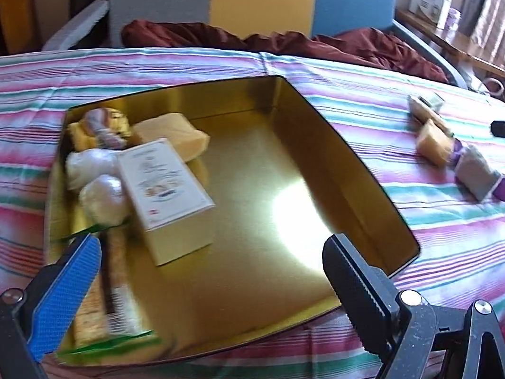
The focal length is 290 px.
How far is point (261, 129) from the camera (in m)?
0.361
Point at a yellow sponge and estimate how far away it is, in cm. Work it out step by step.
Position in the image: (189, 142)
Edges: (142, 121), (206, 147)
Size in the image = √((206 − 142)² + (147 − 121)²) = 69 px
Physical size ≈ 7.5 cm
Distance from the camera = focal length × physical size ÷ size in the image = 290 × 7.5 ÷ 69 = 31.5 cm
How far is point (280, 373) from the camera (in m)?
0.163
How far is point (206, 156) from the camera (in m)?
0.323
